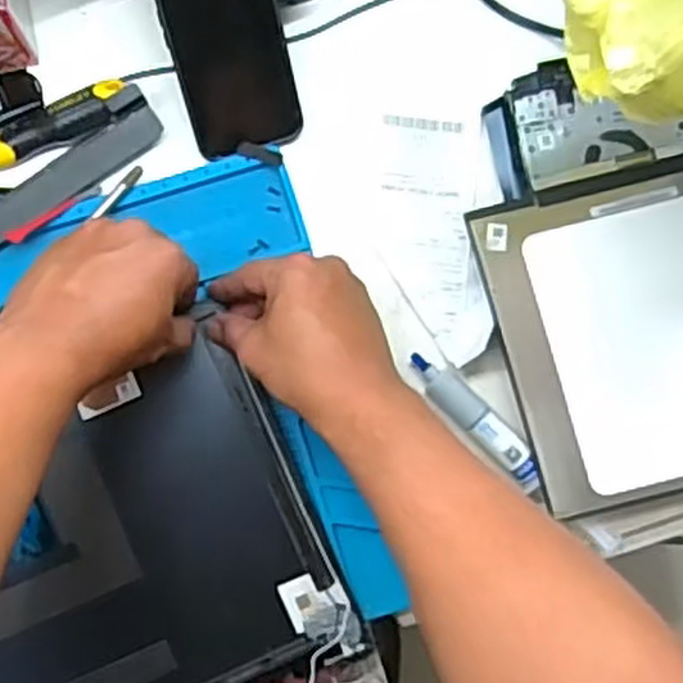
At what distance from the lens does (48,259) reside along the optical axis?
47.1 centimetres

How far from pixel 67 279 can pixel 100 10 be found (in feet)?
0.842

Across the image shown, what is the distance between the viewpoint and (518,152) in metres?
0.599

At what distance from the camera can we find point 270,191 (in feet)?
1.981

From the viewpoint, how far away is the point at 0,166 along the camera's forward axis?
57.4 centimetres

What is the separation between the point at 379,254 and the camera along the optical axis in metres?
0.613

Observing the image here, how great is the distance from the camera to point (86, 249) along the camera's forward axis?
47.4cm

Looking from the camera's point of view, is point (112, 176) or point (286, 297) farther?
point (112, 176)

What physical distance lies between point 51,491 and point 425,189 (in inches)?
12.88

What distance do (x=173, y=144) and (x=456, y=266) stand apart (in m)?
0.211

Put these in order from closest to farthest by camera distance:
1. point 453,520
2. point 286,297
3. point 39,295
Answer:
point 453,520
point 39,295
point 286,297

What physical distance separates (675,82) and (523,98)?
0.228 m

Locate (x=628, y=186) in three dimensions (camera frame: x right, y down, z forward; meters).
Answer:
(0.186, -0.102, 0.598)

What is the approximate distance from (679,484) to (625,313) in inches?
4.47

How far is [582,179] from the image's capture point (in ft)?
1.957

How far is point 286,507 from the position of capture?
58.2 cm

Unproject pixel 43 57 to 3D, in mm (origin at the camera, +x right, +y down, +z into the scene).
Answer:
(-213, -203, 600)

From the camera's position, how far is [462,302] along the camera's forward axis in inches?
24.00

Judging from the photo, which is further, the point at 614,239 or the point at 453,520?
the point at 614,239

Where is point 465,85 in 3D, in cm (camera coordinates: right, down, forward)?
(8.6, -18.1, 62.5)

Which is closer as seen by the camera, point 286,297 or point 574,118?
point 286,297

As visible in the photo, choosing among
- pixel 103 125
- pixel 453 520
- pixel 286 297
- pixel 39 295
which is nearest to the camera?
pixel 453 520

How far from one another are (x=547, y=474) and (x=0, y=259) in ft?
1.252
